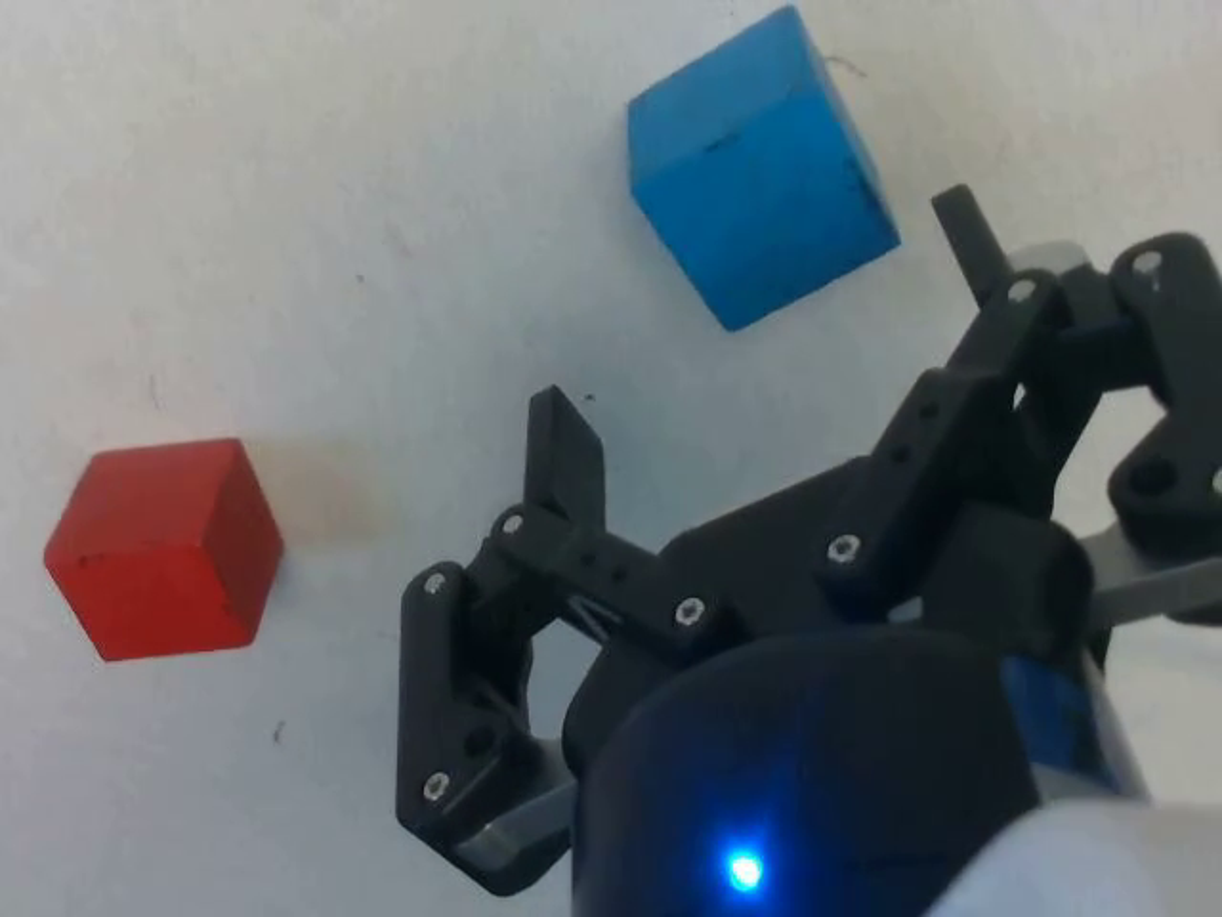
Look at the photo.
<question>Suppose a robot labels objects in order along a horizontal pass, and the blue cube seen at (753, 170) gets an earlier label than the red cube seen at (163, 549). Did it start at the left or right?</question>
<answer>Right.</answer>
<question>After turning this image a quarter turn clockwise, is the red cube seen at (163, 549) above or below the blue cube seen at (753, 170)?</question>
<answer>Above.</answer>
<question>Which is nearer to bumping into the bottom border of the picture: the blue cube seen at (753, 170) or the red cube seen at (163, 549)?</question>
<answer>The red cube.</answer>
